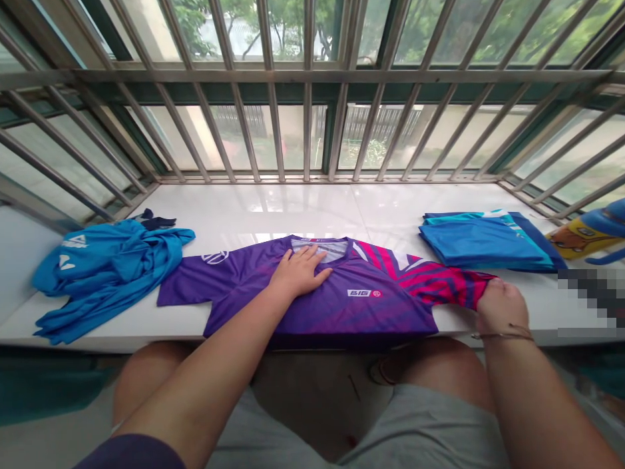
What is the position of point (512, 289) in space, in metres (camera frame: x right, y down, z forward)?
(0.385, 0.138, 0.419)

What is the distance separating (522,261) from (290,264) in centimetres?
54.1

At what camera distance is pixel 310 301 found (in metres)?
0.478

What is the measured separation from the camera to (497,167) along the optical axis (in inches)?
34.85

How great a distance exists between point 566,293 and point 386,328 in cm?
58.8

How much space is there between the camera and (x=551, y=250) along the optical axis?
54.0cm

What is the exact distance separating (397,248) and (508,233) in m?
0.267

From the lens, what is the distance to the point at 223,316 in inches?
17.49

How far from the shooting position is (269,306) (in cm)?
36.6

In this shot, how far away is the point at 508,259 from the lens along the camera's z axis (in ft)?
1.650

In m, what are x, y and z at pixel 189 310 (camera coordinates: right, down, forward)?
(-0.267, 0.218, 0.451)

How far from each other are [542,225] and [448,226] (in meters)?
0.421

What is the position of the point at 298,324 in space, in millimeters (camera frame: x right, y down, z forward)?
(-29, 244, 438)

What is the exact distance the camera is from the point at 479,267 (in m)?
0.528

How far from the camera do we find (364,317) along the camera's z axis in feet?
1.486

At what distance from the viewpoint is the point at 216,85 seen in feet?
1.764

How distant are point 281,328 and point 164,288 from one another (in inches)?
11.80
